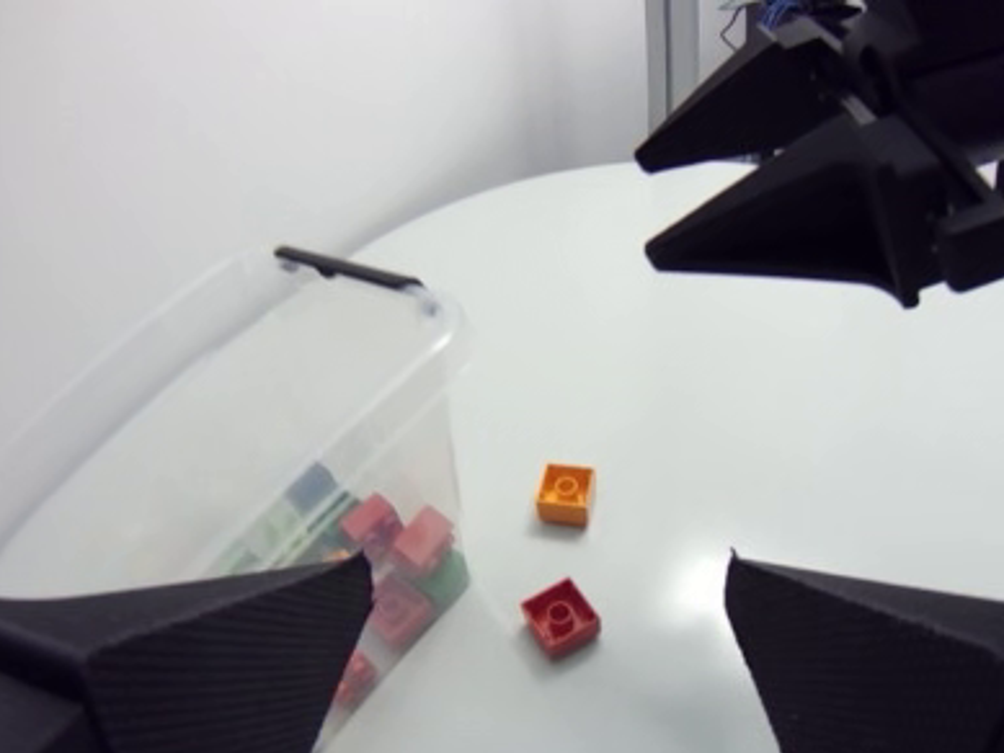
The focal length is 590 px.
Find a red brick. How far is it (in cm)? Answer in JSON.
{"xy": [563, 615], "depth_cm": 30.9}
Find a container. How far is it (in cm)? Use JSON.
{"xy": [236, 388], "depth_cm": 31.9}
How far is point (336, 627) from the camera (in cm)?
8.9
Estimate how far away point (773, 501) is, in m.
0.359
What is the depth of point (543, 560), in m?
0.347
